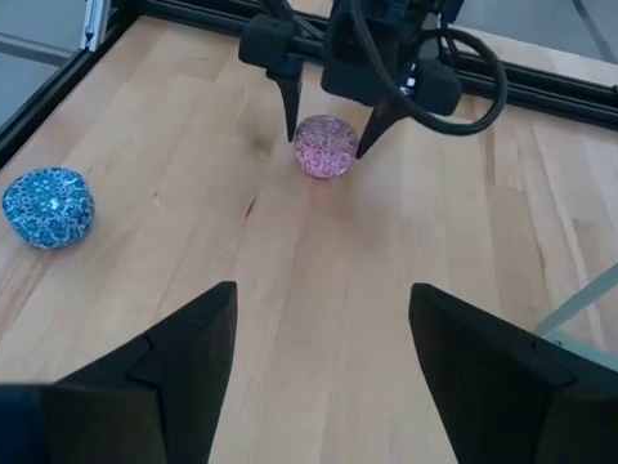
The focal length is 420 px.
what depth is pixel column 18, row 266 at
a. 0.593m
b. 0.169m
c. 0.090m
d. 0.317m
d
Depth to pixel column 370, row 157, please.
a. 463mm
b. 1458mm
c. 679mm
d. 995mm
a
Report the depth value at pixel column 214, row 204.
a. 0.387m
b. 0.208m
a
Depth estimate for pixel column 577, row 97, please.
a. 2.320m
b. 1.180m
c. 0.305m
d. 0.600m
d
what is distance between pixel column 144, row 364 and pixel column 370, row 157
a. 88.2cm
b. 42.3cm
b
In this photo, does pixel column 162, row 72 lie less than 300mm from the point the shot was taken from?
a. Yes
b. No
b
